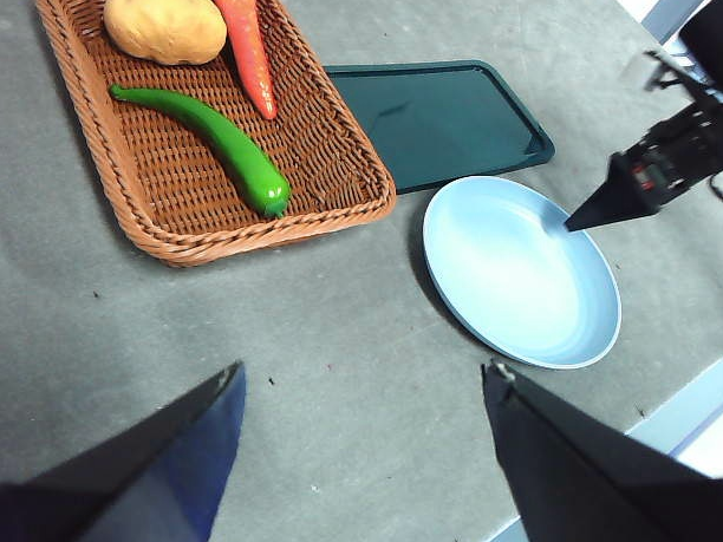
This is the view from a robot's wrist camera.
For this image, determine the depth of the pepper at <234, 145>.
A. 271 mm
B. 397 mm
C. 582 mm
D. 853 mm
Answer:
B.
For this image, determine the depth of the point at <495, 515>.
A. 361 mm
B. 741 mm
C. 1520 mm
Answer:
A.
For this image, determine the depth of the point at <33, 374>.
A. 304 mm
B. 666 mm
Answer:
A.
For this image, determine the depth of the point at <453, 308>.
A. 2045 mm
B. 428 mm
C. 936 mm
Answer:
B.
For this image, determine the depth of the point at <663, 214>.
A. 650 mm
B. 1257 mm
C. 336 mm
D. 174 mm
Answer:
A.
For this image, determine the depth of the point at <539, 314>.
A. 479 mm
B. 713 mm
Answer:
A.
